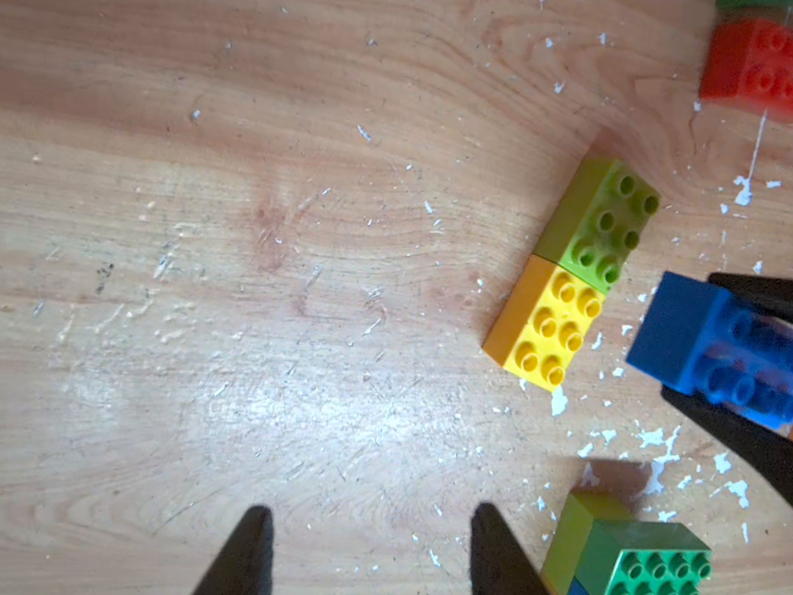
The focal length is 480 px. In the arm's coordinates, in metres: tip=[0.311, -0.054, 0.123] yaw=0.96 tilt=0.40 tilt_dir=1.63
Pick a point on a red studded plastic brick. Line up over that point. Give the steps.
Red studded plastic brick: at (780, 71)
Where the gripper would land: (286, 333)
Gap right in the picture: about 0.222 m
Gap up in the picture: about 0.099 m
Picture right, in the arm's axes = (cos(yaw), sin(yaw)) = (cos(0.96), sin(0.96)) = (0.574, 0.819)
Picture up, in the arm's axes = (-sin(yaw), cos(yaw)) = (-0.819, 0.574)
Move = gap right * picture right + gap up * picture up = 0.222 * (0.574, 0.819) + 0.099 * (-0.819, 0.574) = (0.046, 0.239) m
New position = tip + move = (0.311, -0.054) + (0.046, 0.239) = (0.357, 0.185) m
Length of the move = sqrt(0.046^2 + 0.239^2) = 0.243 m
Lined up before the move (within 0.02 m)? 0.243 >= 0.02, so no
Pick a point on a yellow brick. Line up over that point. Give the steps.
Yellow brick: at (551, 309)
Where the gripper would land: (286, 333)
Gap right in the picture: about 0.111 m
Gap up in the picture: about 0.005 m
Picture right, in the arm's axes = (cos(yaw), sin(yaw)) = (cos(0.96), sin(0.96)) = (0.574, 0.819)
Picture up, in the arm's axes = (-sin(yaw), cos(yaw)) = (-0.819, 0.574)
Move = gap right * picture right + gap up * picture up = 0.111 * (0.574, 0.819) + 0.005 * (-0.819, 0.574) = (0.060, 0.094) m
New position = tip + move = (0.311, -0.054) + (0.060, 0.094) = (0.371, 0.040) m
Length of the move = sqrt(0.060^2 + 0.094^2) = 0.112 m
Lined up before the move (within 0.02 m)? 0.112 >= 0.02, so no
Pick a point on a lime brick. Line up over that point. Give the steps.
Lime brick: at (589, 238)
Where the gripper would land: (286, 333)
Gap right in the picture: about 0.127 m
Gap up in the picture: about 0.033 m
Picture right, in the arm's axes = (cos(yaw), sin(yaw)) = (cos(0.96), sin(0.96)) = (0.574, 0.819)
Picture up, in the arm's axes = (-sin(yaw), cos(yaw)) = (-0.819, 0.574)
Move = gap right * picture right + gap up * picture up = 0.127 * (0.574, 0.819) + 0.033 * (-0.819, 0.574) = (0.046, 0.123) m
New position = tip + move = (0.311, -0.054) + (0.046, 0.123) = (0.357, 0.069) m
Length of the move = sqrt(0.046^2 + 0.123^2) = 0.131 m
Lined up before the move (within 0.02 m)? 0.131 >= 0.02, so no
